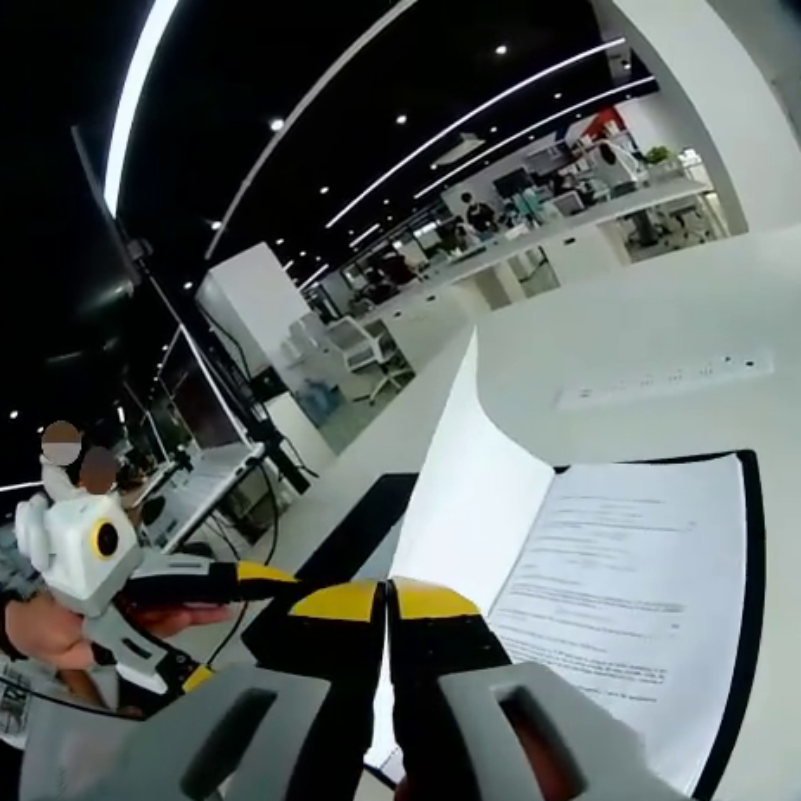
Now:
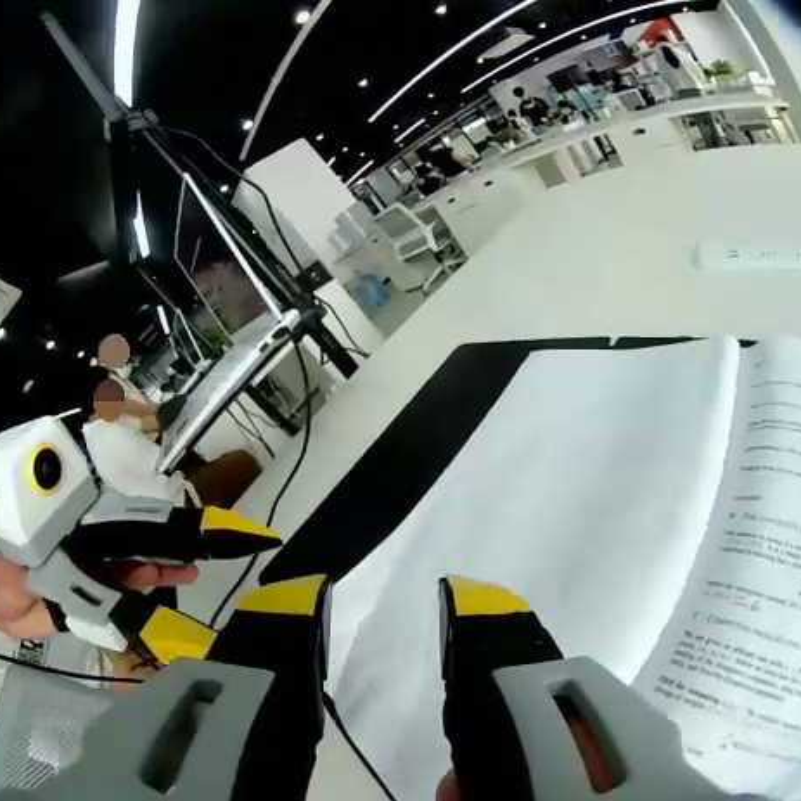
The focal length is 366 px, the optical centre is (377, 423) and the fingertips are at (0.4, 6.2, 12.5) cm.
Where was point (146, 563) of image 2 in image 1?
[186, 608]
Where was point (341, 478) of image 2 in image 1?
[299, 569]
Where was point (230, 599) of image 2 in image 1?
[223, 647]
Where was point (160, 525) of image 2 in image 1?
[201, 576]
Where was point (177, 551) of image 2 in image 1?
[211, 596]
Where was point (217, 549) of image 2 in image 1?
[248, 594]
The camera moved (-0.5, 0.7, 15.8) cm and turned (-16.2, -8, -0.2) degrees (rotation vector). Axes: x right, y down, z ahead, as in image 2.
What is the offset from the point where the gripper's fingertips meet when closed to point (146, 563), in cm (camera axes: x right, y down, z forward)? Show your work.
In image 1: (186, 608)
Lens distortion: too large to triangulate
Depth ≈ 18.8 cm
Right of the camera ≈ -14.9 cm
Down from the camera ≈ 9.0 cm
From the fingertips = (right, down, depth) - fingertips = (-14.9, 9.0, 18.8) - (0.4, 6.2, 12.5) = (-15.3, 2.8, 6.3) cm
Between the fingers? no
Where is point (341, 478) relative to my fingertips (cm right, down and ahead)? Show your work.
In image 1: (299, 569)
Lens distortion: too large to triangulate
Depth ≈ 34.7 cm
Right of the camera = (x - centre x) · depth / focal length = (341 - 377) · 34.7 / 366 = -3.4 cm
Down from the camera = (y - centre y) · depth / focal length = (478 - 423) · 34.7 / 366 = 5.2 cm
From the fingertips = (right, down, depth) - fingertips = (-3.4, 5.2, 34.7) - (0.4, 6.2, 12.5) = (-3.8, -1.0, 22.2) cm
Between the fingers? no
